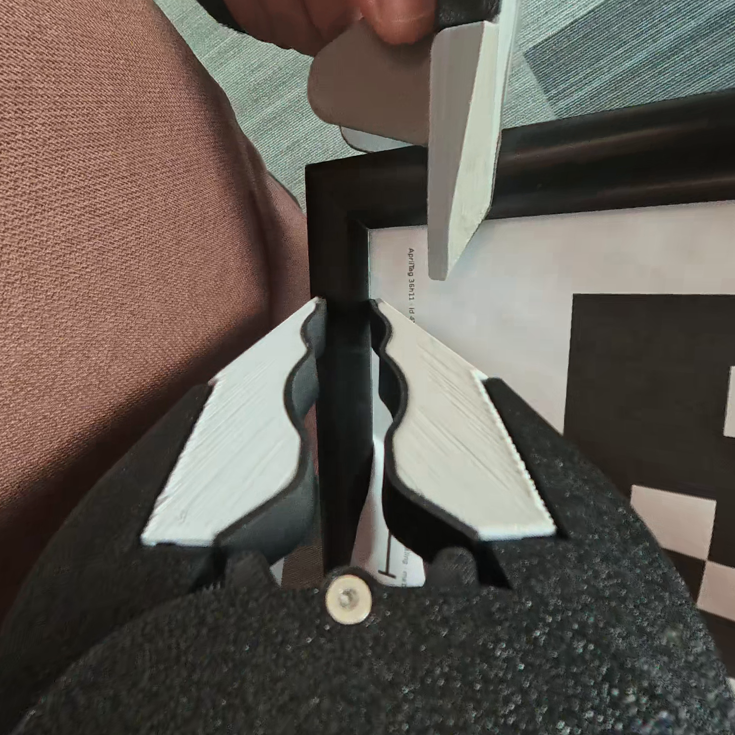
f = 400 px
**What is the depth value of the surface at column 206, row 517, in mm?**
66

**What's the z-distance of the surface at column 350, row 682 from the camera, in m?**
0.047

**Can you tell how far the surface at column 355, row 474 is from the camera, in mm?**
155

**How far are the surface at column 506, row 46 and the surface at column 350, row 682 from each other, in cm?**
13.8

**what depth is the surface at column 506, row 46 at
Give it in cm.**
10.2

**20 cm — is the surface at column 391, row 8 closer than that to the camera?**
Yes

